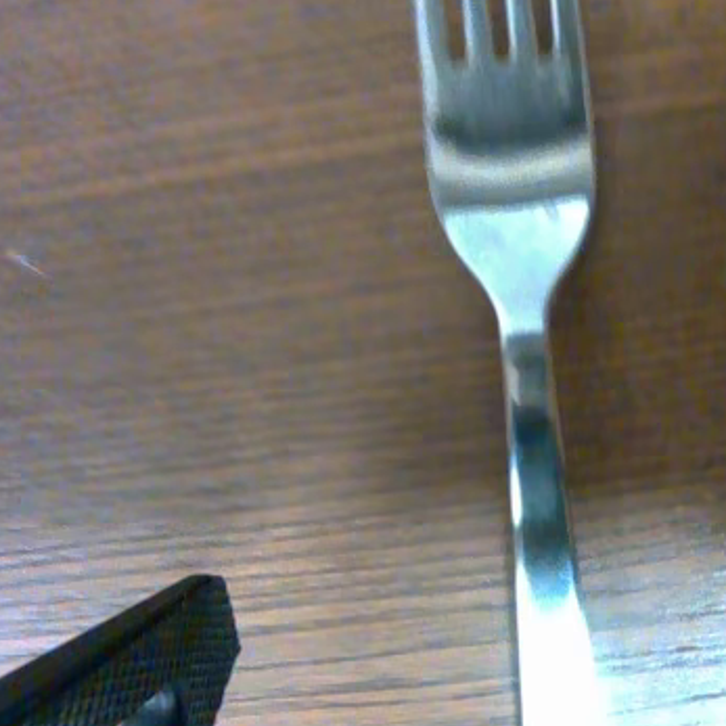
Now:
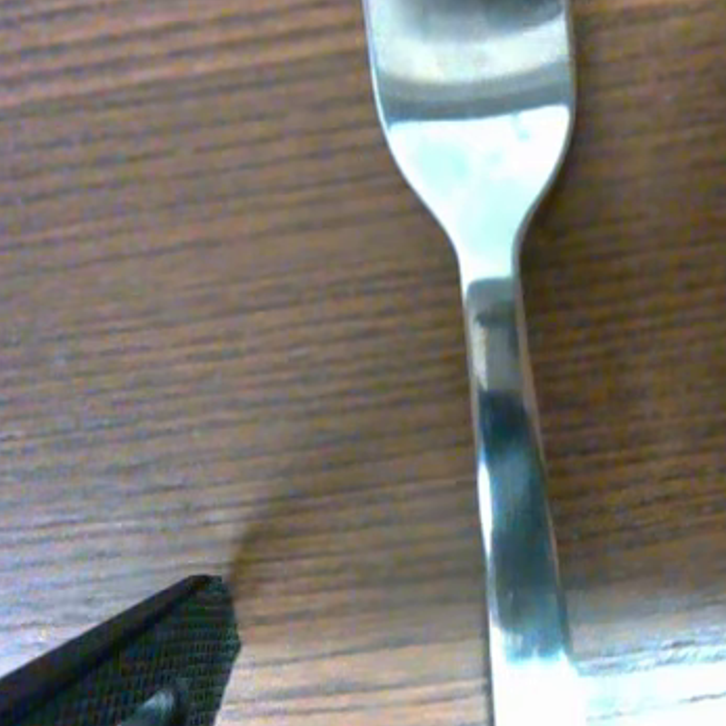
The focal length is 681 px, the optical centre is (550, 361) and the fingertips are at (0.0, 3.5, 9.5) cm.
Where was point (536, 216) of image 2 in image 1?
[563, 282]
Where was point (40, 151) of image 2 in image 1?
[152, 226]
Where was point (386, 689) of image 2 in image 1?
[427, 685]
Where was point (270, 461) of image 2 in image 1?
[335, 486]
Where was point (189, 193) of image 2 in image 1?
[271, 261]
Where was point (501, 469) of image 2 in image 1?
[529, 470]
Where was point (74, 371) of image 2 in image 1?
[170, 408]
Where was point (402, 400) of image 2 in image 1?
[444, 435]
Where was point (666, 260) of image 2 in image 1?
[672, 320]
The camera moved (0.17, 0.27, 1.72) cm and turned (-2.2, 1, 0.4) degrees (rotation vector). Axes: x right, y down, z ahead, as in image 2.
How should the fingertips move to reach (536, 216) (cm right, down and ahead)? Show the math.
Same point in image 1: (563, 282)
Lens distortion: small
With the camera's turn undone = (563, 282) rotated by (2.2, -1, -0.4) degrees = (551, 255)
Shift in y = 255 − 216 = 39 px
Pixels from centre = 255 − 361 = -106 px
Depth = (focal length × move down − pixels from centre × move ahead) ÷ shift = (681 × 0.27 − (-106) × 1.72) ÷ 39 = (183.87 − (-182.32)) ÷ 39 = 366.19 ÷ 39 = 9.4 cm
Right of the camera = (x − centre x) × depth ÷ focal length = (536 − 550) × 9.4 ÷ 681 = -0.2 cm
Down from the camera = (y − centre y) × depth ÷ focal length = (216 − 361) × 9.4 ÷ 681 = -2.0 cm
Offset = (right, down, depth) − fingertips = (-0.2, -2.0, 9.4) − (0.0, 3.5, 9.5) = (-0.2, -5.5, -0.1) cm
Between the fingers? no
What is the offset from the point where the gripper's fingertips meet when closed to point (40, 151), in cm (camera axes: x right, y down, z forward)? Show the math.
Same point in image 1: (152, 226)
Lens distortion: small
With the camera's turn undone = (152, 226) rotated by (2.2, -1, -0.4) degrees = (131, 200)
Shift in x = 131 − 40 = 91 px
Pixels from centre = 131 − 550 = -419 px
Depth = (focal length × move right − pixels from centre × move ahead) ÷ shift = (681 × 0.17 − (-419) × 1.72) ÷ 91 = (115.77 − (-720.68)) ÷ 91 = 836.45 ÷ 91 = 9.2 cm
Right of the camera = (x − centre x) × depth ÷ focal length = (40 − 550) × 9.2 ÷ 681 = -6.9 cm
Down from the camera = (y − centre y) × depth ÷ focal length = (151 − 361) × 9.2 ÷ 681 = -2.8 cm
Offset = (right, down, depth) − fingertips = (-6.9, -2.8, 9.2) − (0.0, 3.5, 9.5) = (-6.9, -6.3, -0.3) cm
Between the fingers? no
